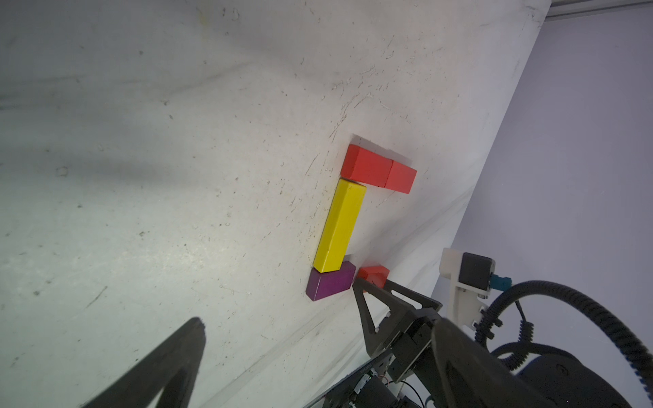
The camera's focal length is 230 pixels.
Operator: Say how the jaws should travel, in their own frame, to arrive at the red block located at (366, 167).
Robot: The move is 43 millimeters to the right, 16 millimeters up and 147 millimeters forward.
Operator: From the tips of the fingers, how far forward along the approach axis is the yellow block located at (350, 191)?
Robot: 136 millimeters or so.
Operator: Say how far the tool tip is from the magenta block located at (327, 284).
Robot: I estimate 151 millimeters.
